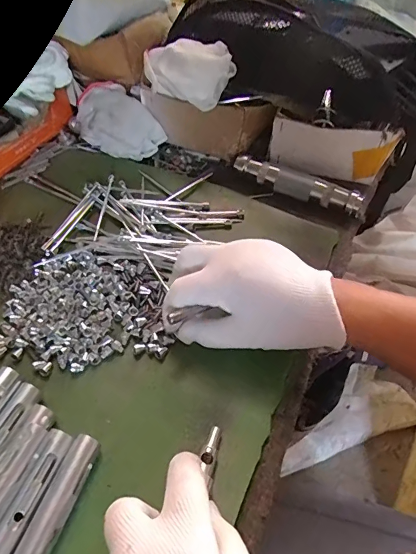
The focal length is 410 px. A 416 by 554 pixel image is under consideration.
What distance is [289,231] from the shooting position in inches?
16.01

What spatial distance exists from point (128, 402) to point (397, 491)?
73.2 cm

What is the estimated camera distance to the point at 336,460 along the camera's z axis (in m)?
0.81

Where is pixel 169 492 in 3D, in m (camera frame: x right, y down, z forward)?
(-0.020, 0.113, 0.213)

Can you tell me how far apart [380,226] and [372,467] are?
1.596ft

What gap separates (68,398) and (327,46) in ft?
1.29

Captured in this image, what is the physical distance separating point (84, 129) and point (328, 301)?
1.091 ft

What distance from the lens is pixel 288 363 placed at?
1.035 feet

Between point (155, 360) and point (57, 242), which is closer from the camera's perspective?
point (155, 360)

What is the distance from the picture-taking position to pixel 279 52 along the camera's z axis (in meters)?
0.45

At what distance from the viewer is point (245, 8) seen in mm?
437

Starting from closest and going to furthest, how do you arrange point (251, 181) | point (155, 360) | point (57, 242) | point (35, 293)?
point (155, 360), point (35, 293), point (57, 242), point (251, 181)

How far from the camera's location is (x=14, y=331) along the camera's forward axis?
0.32 m

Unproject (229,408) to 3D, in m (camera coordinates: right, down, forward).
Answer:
(0.015, 0.094, 0.290)

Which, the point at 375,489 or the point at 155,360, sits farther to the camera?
the point at 375,489

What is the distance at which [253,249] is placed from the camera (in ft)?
0.97

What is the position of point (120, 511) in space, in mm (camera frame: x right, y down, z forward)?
(-44, 119, 206)

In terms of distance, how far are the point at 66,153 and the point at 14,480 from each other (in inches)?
14.04

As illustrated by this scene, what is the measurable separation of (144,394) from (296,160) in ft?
1.01

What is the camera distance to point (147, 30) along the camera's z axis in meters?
0.47

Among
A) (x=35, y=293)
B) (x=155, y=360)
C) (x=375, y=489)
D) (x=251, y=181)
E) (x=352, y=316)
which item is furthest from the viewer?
(x=375, y=489)

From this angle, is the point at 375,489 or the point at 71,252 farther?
the point at 375,489

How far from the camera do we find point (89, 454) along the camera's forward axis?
0.26m
